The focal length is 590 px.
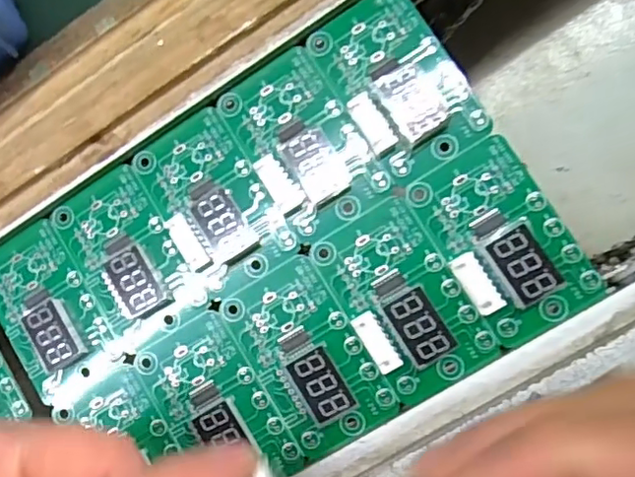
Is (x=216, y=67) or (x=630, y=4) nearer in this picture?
(x=216, y=67)

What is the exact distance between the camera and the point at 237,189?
0.208 meters

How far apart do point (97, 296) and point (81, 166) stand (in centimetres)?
4.7

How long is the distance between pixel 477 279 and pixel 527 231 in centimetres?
2.1

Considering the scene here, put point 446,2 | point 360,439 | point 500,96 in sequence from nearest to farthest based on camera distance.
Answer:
point 360,439 < point 446,2 < point 500,96

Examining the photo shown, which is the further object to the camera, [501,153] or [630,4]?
[630,4]

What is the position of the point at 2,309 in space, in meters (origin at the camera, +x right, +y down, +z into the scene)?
(-0.117, 0.026, 0.203)

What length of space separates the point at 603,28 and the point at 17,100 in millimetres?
277

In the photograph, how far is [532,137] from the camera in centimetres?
32.1

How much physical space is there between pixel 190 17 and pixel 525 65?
0.615 feet

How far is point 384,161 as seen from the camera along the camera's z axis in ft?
0.684

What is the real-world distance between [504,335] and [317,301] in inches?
2.39

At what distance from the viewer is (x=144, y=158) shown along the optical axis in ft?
0.689

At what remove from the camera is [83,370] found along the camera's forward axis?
199mm

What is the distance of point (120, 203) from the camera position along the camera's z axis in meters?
0.208

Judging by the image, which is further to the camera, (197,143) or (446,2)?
(446,2)

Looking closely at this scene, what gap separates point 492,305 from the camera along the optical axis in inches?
7.69

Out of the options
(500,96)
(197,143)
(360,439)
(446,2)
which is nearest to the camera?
(360,439)

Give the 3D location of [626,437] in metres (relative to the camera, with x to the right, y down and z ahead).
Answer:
(0.056, 0.037, 0.114)

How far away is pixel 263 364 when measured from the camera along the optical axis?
0.653 ft

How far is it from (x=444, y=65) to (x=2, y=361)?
188mm

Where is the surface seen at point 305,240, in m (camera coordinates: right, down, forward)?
(-0.005, 0.001, 0.205)

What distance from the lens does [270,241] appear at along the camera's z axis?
0.671 feet
